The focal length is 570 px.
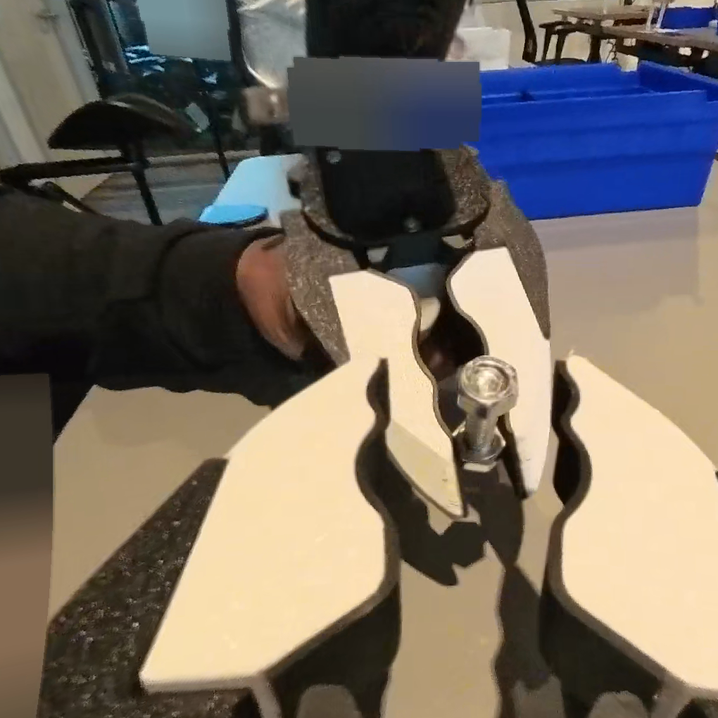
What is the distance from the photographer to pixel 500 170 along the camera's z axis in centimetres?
49.1

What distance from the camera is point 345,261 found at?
0.21m

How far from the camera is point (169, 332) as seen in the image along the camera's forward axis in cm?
33.2

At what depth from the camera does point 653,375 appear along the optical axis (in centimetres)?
29.3

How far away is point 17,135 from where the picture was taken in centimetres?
316.5

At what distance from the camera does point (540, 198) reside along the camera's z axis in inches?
19.93

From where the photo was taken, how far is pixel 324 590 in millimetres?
71

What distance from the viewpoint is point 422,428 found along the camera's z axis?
178 mm

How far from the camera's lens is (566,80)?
63.2 cm
